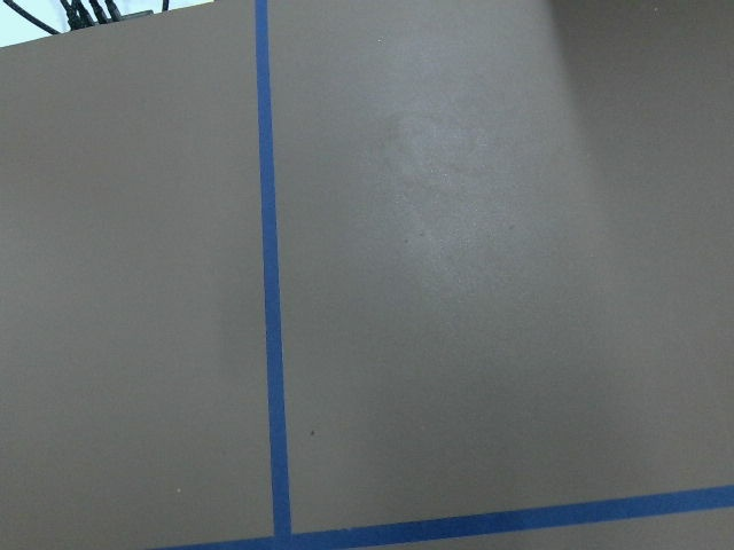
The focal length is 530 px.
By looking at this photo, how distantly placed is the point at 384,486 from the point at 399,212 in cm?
16.8

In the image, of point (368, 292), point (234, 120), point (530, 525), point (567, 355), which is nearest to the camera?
point (530, 525)

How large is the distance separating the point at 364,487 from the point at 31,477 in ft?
0.681

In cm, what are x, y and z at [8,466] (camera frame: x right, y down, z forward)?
(-22.5, 12.2, 33.0)

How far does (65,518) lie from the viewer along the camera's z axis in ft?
1.032

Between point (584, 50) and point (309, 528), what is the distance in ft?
1.173

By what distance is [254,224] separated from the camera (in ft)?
1.184

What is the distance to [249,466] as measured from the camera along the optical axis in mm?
310

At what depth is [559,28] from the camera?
0.377 m

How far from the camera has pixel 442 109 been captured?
1.211ft

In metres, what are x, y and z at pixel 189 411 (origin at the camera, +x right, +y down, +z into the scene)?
(-0.109, 0.085, 0.325)

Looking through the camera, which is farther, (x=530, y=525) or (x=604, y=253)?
(x=604, y=253)

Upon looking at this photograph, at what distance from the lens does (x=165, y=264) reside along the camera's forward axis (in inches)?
14.17

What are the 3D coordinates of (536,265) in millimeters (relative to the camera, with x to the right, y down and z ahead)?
(104, -5, 325)

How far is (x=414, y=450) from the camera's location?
30.0cm

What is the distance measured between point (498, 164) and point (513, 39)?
0.102m

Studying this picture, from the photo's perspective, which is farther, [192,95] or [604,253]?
[192,95]

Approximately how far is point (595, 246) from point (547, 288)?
40 mm

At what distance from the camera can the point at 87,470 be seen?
1.057 ft

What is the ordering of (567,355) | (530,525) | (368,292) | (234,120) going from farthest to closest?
(234,120), (368,292), (567,355), (530,525)

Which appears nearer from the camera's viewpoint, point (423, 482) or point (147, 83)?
point (423, 482)

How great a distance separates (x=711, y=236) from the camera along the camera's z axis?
31.6 centimetres

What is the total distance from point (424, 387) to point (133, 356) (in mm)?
188
